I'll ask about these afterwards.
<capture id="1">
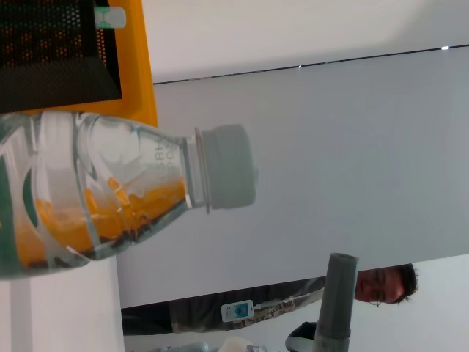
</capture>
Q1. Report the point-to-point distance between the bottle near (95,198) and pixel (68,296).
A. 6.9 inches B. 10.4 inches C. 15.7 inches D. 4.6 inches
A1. C. 15.7 inches

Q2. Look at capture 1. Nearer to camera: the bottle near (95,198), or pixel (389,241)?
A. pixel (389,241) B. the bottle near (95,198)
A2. B. the bottle near (95,198)

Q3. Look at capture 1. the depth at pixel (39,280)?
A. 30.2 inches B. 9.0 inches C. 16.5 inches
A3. C. 16.5 inches

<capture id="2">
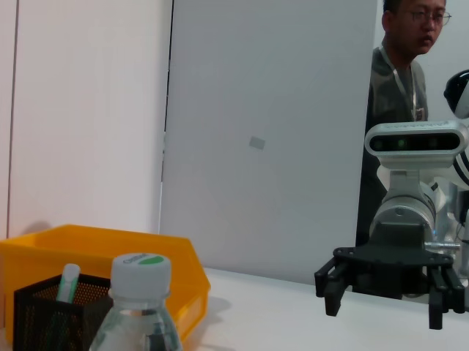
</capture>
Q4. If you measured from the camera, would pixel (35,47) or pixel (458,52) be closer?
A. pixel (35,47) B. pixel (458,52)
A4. A. pixel (35,47)

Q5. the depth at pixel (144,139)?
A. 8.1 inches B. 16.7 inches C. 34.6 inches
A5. C. 34.6 inches

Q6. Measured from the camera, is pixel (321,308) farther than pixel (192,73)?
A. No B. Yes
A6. A. No

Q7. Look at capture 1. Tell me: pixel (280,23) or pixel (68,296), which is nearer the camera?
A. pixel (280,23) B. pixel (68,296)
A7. B. pixel (68,296)

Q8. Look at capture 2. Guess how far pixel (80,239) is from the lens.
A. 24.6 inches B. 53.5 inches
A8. A. 24.6 inches

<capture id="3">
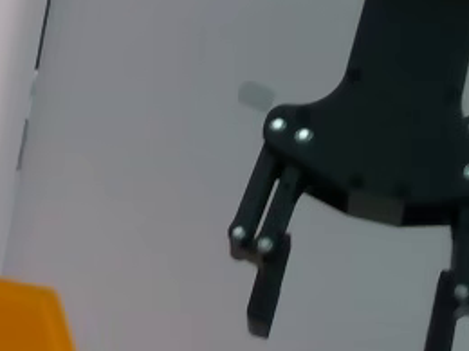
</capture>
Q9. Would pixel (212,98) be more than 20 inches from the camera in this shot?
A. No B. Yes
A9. B. Yes

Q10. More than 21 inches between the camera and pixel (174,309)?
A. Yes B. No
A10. A. Yes

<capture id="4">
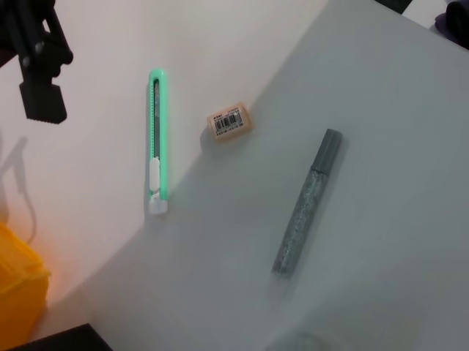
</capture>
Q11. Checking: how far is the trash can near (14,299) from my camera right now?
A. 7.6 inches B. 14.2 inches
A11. B. 14.2 inches

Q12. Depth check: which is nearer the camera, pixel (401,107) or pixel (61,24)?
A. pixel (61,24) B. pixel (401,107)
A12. B. pixel (401,107)

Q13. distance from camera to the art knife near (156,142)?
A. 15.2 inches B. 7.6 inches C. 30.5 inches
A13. A. 15.2 inches

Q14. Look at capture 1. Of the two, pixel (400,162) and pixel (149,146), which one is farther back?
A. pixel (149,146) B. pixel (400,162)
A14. B. pixel (400,162)

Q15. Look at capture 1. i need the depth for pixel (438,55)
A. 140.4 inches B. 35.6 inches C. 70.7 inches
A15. B. 35.6 inches

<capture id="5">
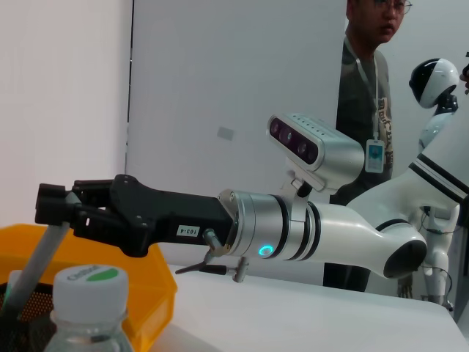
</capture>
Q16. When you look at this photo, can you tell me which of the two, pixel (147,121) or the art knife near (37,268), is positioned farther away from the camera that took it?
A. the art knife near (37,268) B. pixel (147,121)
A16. B. pixel (147,121)

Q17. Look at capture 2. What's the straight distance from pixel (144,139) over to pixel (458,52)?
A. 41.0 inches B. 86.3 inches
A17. B. 86.3 inches

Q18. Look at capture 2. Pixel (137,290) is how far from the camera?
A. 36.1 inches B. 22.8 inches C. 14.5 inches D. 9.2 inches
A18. D. 9.2 inches

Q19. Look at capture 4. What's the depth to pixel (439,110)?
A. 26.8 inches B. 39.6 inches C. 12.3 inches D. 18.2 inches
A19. C. 12.3 inches

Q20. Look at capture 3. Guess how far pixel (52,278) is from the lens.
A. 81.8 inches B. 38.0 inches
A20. B. 38.0 inches

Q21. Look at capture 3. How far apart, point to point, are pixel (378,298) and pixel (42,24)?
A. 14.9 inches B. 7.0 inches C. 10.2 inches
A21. A. 14.9 inches

